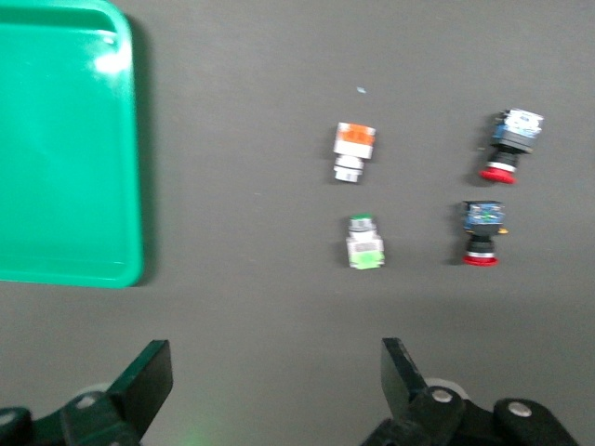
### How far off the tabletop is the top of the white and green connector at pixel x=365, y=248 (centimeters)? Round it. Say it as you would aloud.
three centimetres

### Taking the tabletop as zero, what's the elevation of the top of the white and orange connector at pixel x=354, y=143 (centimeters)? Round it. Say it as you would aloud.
three centimetres

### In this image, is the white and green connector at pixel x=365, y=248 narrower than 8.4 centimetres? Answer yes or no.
yes

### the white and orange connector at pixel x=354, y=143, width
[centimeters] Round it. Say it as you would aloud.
four centimetres

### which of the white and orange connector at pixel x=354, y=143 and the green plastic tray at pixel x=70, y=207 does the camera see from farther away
the green plastic tray

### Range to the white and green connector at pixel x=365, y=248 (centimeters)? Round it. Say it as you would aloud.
forty-two centimetres

